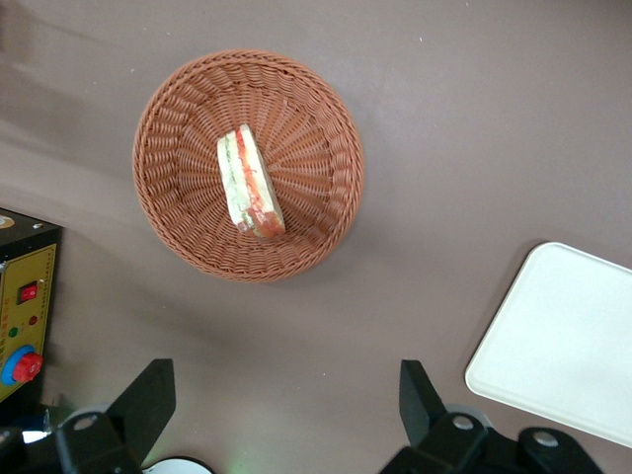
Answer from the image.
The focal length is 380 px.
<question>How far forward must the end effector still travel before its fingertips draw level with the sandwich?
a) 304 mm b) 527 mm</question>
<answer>a</answer>
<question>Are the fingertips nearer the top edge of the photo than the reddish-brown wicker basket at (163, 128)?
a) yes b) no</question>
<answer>b</answer>
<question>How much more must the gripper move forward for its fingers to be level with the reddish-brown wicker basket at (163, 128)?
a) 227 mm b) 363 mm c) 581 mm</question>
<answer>b</answer>
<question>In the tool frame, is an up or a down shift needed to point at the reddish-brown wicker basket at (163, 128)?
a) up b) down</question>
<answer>a</answer>
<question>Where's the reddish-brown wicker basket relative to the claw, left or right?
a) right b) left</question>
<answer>b</answer>
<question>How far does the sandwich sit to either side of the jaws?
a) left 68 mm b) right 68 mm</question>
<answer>a</answer>
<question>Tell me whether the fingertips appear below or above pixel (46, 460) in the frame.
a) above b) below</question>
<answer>a</answer>
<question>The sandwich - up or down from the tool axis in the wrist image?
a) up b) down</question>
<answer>a</answer>
